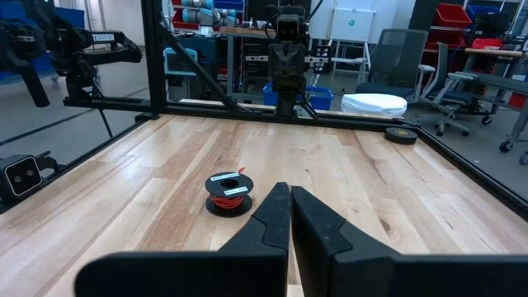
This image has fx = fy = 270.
Set the gripper width for the spool at (229, 185): how wide is it? I need it in centimeters.

5.0 cm

How distant is the dark round disc at (398, 135) from the spool at (229, 185)? I need it in centimeters.

48.3 cm

quick check: the spool at (229, 185) or the dark round disc at (398, 135) closer to cam?

the spool

